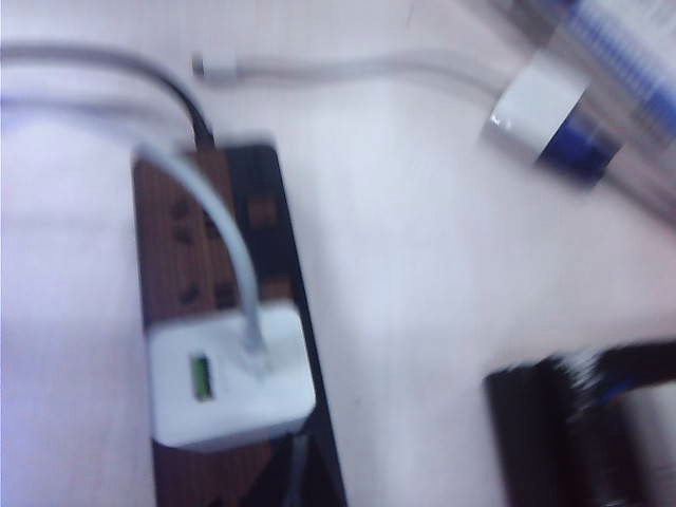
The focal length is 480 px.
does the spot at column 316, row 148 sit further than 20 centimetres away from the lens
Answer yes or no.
yes

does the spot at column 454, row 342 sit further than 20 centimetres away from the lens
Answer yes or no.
yes

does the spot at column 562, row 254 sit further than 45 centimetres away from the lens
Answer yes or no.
no

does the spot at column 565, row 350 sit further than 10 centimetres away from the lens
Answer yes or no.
yes

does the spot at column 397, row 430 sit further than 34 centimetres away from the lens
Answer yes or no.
no

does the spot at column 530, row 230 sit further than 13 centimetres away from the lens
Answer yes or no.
yes

